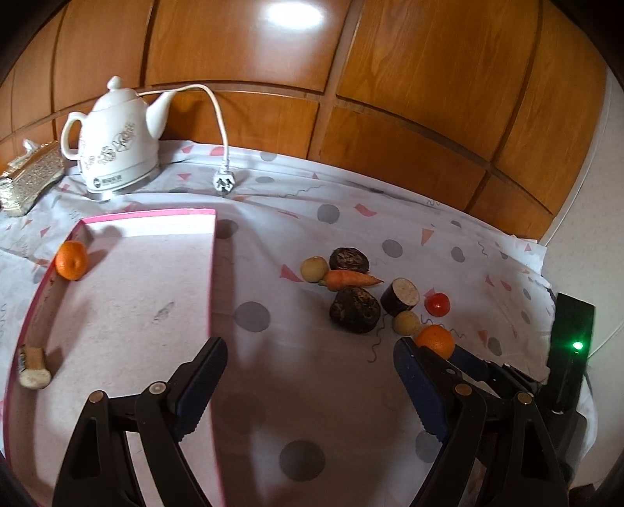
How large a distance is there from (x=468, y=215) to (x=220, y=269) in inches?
20.99

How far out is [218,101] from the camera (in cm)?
33.0

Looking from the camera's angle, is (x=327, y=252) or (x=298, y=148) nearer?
(x=327, y=252)

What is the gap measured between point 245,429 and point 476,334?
281 millimetres

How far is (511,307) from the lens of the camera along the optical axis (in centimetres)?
30.8

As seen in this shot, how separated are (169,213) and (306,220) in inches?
6.55

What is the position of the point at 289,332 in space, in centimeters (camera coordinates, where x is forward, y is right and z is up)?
(19.1, -1.6, -5.0)

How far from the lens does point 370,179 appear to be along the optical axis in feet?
1.393

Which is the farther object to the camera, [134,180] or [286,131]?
[286,131]

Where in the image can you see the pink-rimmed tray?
[213,273]

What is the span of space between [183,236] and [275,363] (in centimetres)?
16.7

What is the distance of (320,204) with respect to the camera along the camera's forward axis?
31.3cm

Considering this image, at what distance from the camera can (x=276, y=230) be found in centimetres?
27.2

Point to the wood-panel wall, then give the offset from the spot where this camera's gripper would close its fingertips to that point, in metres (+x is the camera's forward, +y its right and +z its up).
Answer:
(390, 78), offset (0.165, 0.139, 0.367)

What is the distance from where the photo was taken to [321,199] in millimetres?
343

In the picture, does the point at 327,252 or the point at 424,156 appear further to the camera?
the point at 424,156

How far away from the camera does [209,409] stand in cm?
12.8

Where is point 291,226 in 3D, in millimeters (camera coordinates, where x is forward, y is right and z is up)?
(281, -22, 54)

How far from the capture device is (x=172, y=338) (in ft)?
0.513
